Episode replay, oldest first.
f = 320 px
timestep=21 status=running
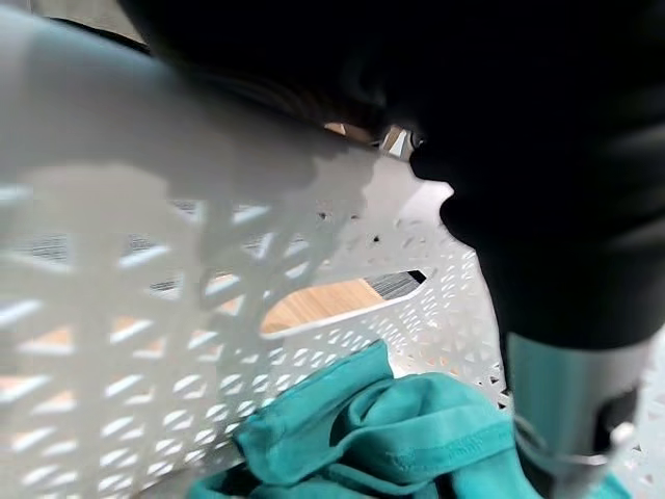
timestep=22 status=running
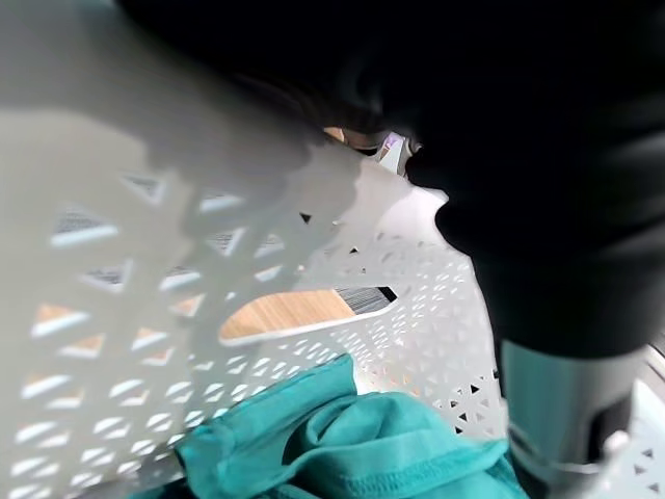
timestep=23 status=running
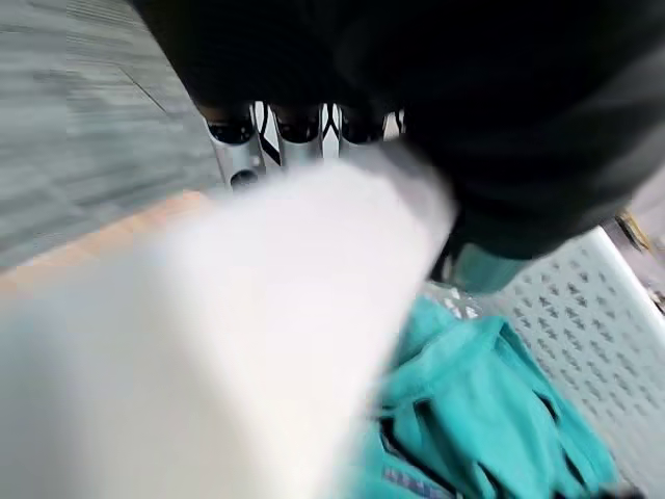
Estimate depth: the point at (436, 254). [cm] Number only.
7.5
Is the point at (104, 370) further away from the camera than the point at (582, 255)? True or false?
False
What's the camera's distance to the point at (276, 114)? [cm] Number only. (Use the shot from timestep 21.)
6.0
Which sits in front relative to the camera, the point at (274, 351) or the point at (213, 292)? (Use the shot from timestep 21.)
point at (213, 292)
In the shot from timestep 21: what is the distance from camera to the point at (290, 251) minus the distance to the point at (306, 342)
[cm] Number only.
-4.2
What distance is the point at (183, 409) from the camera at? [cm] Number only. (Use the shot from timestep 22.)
10.9
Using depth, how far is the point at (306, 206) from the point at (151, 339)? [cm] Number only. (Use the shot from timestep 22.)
4.9
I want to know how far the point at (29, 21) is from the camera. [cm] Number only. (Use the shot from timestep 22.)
4.1
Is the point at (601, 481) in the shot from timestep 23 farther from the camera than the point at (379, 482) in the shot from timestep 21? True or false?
True
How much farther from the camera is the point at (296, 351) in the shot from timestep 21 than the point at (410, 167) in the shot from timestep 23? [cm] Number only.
5.9
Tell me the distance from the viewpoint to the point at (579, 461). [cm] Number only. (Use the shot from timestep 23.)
20.5
